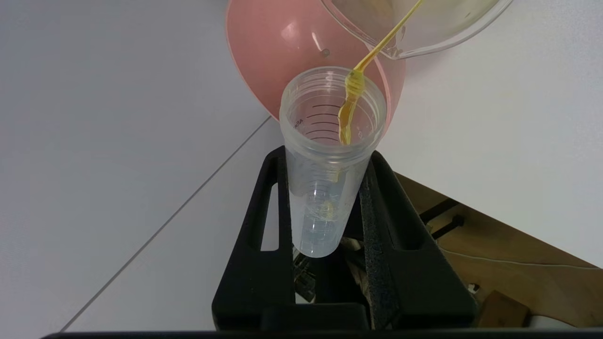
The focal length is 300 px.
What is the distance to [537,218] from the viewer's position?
290 millimetres

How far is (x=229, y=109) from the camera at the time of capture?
37.4 cm

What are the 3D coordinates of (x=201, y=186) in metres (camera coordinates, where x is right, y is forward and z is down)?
(-0.125, 0.390, 0.025)

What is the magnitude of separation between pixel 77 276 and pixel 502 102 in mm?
409

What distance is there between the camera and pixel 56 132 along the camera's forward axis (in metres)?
0.23

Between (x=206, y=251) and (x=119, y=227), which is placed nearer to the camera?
(x=119, y=227)

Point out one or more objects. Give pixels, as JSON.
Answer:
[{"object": "thin yellow thread", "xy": [377, 45]}, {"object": "beaker", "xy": [424, 35]}]

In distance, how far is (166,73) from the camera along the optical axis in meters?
0.28

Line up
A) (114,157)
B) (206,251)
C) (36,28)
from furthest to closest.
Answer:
1. (206,251)
2. (114,157)
3. (36,28)

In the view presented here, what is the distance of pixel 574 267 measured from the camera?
5.135 ft

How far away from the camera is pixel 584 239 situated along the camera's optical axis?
273 mm

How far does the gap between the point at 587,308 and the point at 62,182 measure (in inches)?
97.56

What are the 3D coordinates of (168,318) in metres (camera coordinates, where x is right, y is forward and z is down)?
(-0.184, 0.429, 0.215)

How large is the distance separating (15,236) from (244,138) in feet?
0.84

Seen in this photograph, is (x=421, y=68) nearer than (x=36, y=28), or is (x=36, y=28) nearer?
(x=36, y=28)

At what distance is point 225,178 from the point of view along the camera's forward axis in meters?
0.42

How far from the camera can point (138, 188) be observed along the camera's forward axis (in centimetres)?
31.3

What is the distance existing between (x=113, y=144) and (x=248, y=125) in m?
0.18
